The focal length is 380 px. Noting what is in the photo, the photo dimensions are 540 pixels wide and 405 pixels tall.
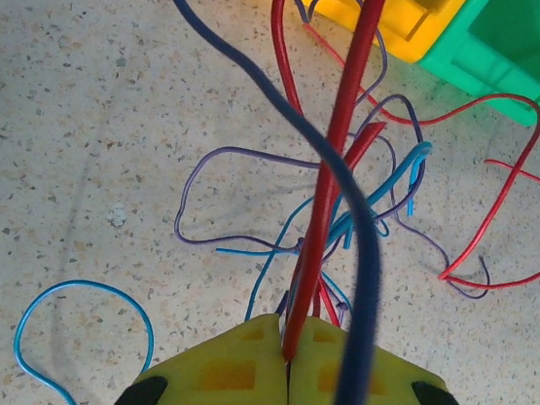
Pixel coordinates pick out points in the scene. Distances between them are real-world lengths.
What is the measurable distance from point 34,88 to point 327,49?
0.157m

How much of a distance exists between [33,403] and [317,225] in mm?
147

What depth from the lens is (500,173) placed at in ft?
0.968

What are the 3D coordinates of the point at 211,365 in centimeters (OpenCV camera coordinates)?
(-1.1, 3.1, 7.2)

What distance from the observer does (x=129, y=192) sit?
0.561ft

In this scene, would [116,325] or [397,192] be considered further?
[397,192]

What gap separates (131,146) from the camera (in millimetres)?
173

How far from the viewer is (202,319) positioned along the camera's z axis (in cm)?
17.9

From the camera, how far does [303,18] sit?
8.46 inches

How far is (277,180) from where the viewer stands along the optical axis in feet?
0.673

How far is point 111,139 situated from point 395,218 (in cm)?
17.0

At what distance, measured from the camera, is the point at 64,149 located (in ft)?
0.528

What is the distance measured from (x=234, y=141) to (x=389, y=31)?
0.348ft

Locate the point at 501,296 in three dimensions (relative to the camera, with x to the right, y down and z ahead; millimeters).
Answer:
(176, 71, 280)

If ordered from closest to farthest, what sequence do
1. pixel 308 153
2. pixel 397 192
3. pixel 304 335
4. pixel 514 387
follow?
pixel 304 335
pixel 308 153
pixel 397 192
pixel 514 387

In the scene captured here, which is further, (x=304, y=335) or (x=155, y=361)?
(x=155, y=361)

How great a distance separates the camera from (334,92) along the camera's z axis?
8.99 inches
